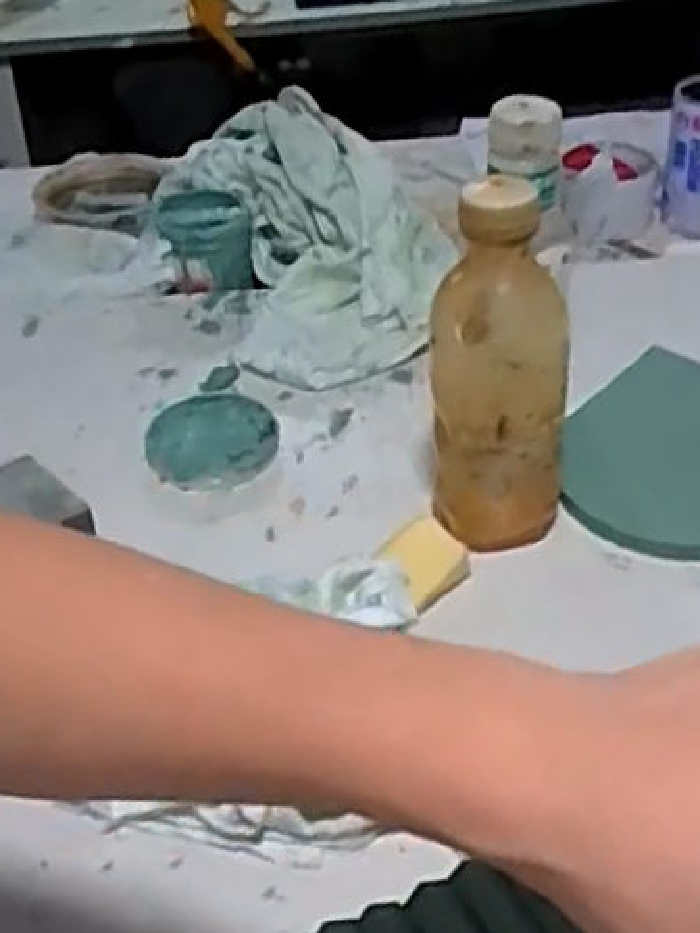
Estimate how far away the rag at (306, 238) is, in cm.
92.9
